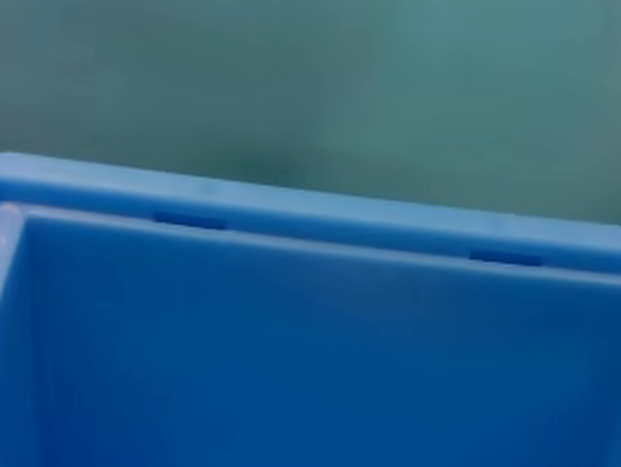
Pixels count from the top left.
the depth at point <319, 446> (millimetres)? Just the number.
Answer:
328
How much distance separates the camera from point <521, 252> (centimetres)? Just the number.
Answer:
27.5
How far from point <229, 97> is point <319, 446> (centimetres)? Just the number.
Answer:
17.9
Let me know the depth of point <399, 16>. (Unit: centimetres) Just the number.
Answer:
44.5
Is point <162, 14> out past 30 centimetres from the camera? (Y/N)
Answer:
Y
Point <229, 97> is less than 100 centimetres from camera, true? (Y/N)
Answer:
Y
